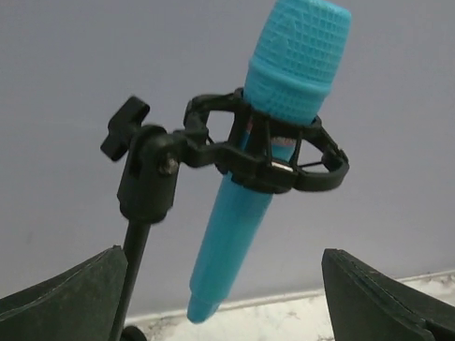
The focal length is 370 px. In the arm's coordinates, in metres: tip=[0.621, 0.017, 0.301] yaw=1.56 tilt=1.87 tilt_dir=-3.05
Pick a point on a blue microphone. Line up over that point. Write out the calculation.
Blue microphone: at (231, 229)
Where the gripper would land: below the image
Offset right in the image ≈ 0.011 m
Offset up in the image ≈ 0.073 m
Image right, in the arm's axes = (cos(yaw), sin(yaw)) = (cos(1.56), sin(1.56)) = (0.011, 1.000)
Image up, in the arm's axes = (-sin(yaw), cos(yaw)) = (-1.000, 0.011)
Move = offset right · image right + offset up · image up = 0.011 · (0.011, 1.000) + 0.073 · (-1.000, 0.011) = (-0.073, 0.012) m
Goal = tip + move = (0.621, 0.017) + (-0.073, 0.012) = (0.548, 0.029) m
Length of the move = √((-0.073)² + 0.012²) = 0.074 m
Lined up already (within 0.02 m)? 0.074 ≥ 0.02, so no
